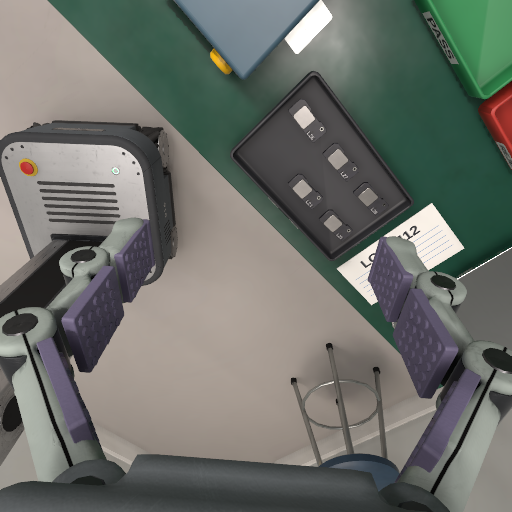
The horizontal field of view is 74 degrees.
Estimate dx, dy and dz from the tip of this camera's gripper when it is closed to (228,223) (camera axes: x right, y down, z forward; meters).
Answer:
(-0.103, -0.119, 1.088)

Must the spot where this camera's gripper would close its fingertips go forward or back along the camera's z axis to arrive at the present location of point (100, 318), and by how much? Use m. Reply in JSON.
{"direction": "back", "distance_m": 0.036}

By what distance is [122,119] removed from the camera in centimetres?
105.6

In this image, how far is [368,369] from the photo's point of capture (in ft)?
5.227

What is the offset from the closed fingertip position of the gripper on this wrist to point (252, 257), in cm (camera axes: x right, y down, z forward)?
(-1.6, 0.5, 115.8)

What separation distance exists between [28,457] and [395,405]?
1.788 meters

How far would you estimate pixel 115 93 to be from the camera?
3.341 feet

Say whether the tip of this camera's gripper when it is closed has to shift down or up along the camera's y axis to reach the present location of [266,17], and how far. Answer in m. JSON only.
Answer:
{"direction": "up", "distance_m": 0.170}

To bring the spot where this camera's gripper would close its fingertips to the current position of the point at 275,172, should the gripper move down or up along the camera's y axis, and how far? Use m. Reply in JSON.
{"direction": "up", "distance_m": 0.088}

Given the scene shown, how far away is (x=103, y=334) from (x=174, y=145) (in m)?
1.079

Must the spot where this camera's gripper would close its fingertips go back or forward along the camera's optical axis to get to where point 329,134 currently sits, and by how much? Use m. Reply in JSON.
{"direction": "forward", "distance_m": 0.193}

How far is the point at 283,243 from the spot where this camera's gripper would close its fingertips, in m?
1.128

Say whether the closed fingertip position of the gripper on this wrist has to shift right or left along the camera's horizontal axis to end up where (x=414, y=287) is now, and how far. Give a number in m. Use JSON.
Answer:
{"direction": "right", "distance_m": 0.053}

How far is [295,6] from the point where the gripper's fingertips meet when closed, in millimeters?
201

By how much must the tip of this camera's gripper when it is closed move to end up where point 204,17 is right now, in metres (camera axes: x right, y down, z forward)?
(-0.039, -0.171, 0.101)

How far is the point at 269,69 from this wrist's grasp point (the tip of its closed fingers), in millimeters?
240

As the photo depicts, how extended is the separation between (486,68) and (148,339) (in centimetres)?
152.2

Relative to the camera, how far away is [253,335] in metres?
1.505

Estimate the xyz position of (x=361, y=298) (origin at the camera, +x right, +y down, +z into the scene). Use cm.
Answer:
(13.7, 5.5, 43.8)

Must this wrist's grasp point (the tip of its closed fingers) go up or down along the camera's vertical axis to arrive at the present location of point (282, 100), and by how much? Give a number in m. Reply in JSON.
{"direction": "up", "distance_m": 0.143}
